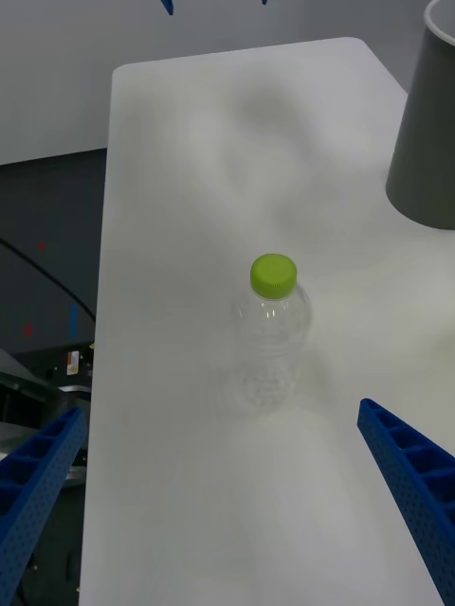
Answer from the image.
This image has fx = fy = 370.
Compute the depth of pixel (239, 275) in camera coordinates. Answer in mm. 508
Give an estimate of the distance between pixel (267, 454) and pixel (152, 409). Answer in mm. 131
Say the depth of pixel (350, 166). Answer in mm. 627
Let me check the distance from pixel (216, 136) to pixel (274, 345). Answer in mm. 539
depth of pixel (291, 89)
Answer in mm. 778
So how far away from us is pixel (274, 345) in this picture in mm? 282
